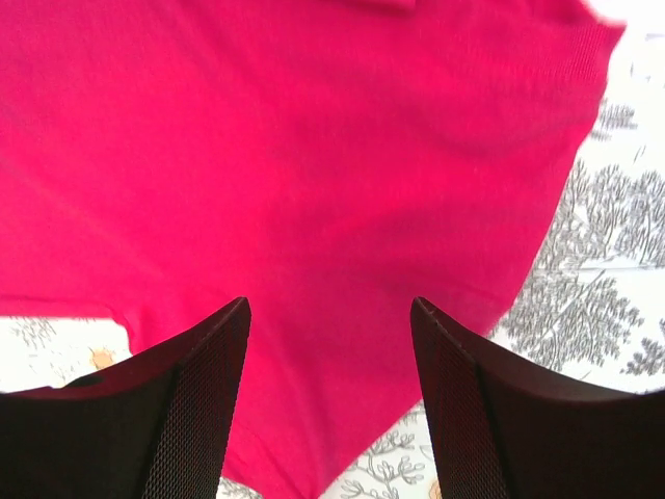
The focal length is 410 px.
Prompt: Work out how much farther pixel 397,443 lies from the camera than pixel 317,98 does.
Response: 6.0cm

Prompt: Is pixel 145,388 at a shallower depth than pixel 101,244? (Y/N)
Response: Y

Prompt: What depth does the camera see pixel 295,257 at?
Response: 21.1cm

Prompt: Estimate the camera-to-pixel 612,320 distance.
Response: 19.6cm

